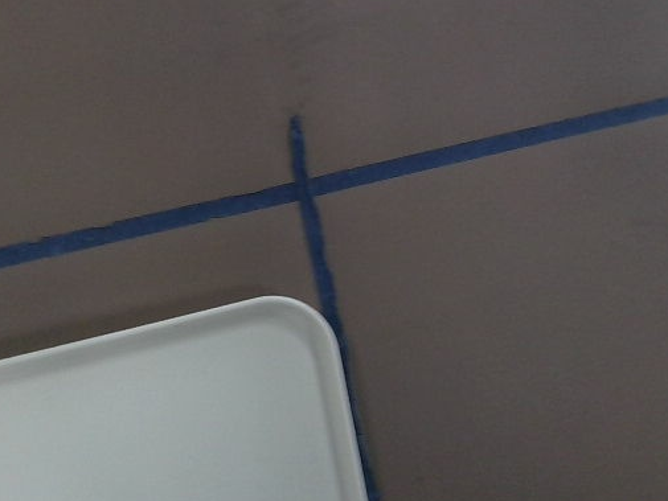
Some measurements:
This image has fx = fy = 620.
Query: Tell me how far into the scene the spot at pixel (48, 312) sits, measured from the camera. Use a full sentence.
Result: In camera coordinates, the spot at pixel (48, 312) has a depth of 11.4 inches.
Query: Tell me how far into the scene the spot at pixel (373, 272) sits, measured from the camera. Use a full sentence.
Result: In camera coordinates, the spot at pixel (373, 272) has a depth of 12.9 inches.
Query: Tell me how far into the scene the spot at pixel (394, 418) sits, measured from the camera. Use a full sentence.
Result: In camera coordinates, the spot at pixel (394, 418) has a depth of 12.9 inches.
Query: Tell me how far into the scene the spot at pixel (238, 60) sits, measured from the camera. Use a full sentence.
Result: In camera coordinates, the spot at pixel (238, 60) has a depth of 12.4 inches.
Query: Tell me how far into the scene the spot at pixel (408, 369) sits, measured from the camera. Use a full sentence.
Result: In camera coordinates, the spot at pixel (408, 369) has a depth of 13.0 inches.
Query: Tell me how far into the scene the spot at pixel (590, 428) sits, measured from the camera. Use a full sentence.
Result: In camera coordinates, the spot at pixel (590, 428) has a depth of 13.9 inches.
